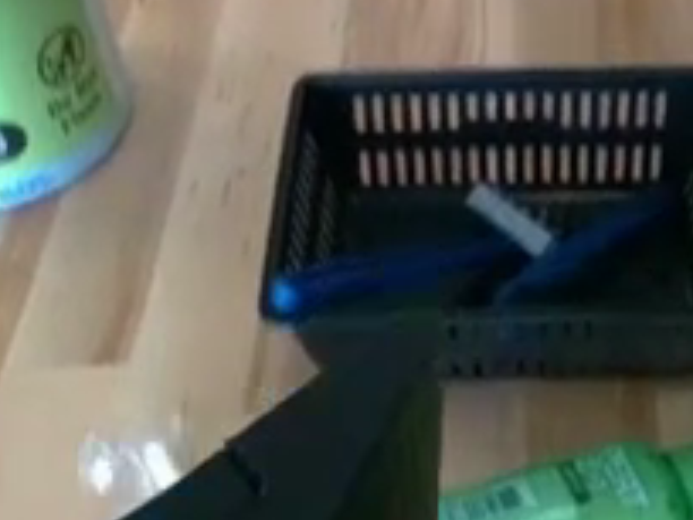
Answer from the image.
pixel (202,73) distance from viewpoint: 49.4 centimeters.
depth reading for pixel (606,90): 38.9 centimeters.
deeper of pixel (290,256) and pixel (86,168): Pixel (86,168).
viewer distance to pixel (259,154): 45.5 centimeters.
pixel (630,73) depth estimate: 38.4 centimeters.
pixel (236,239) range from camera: 42.7 centimeters.
